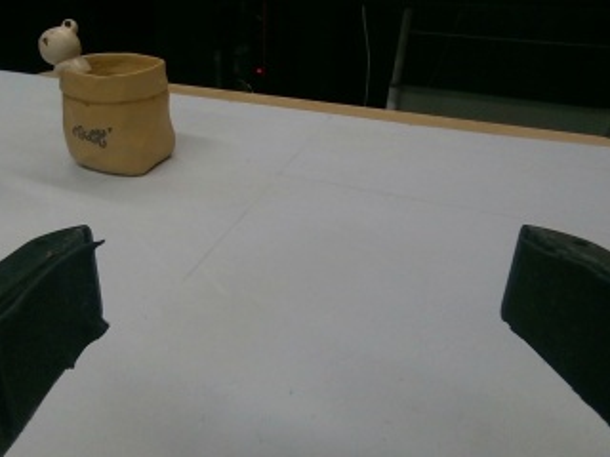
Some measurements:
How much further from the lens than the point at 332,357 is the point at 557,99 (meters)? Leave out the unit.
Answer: 1.333
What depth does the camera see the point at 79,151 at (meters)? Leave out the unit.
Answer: 0.304
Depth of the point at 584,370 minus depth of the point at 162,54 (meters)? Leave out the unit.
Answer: -1.316
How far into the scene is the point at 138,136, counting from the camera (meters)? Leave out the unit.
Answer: 0.295
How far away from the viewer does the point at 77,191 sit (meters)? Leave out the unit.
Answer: 0.287
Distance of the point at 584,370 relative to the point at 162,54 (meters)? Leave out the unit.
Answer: 1.560
